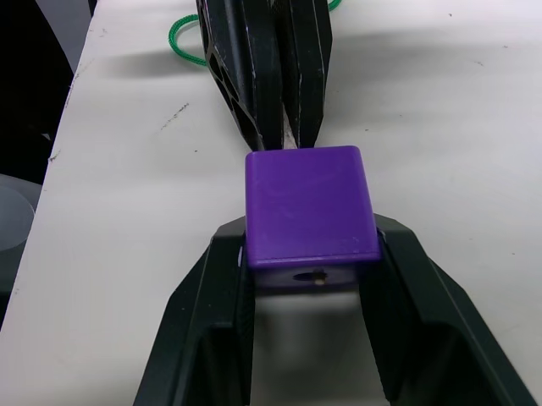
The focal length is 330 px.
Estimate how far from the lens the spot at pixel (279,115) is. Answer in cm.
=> It's roughly 9.2 cm from the lens.
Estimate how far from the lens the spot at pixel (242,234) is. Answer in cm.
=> It's roughly 7.5 cm from the lens.
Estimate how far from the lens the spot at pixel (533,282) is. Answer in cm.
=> It's roughly 9.3 cm from the lens.
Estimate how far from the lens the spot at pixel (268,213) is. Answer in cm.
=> It's roughly 7.4 cm from the lens.
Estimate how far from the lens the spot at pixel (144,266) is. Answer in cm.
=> It's roughly 9.7 cm from the lens.
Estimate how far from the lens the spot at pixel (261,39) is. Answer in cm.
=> It's roughly 8.7 cm from the lens.
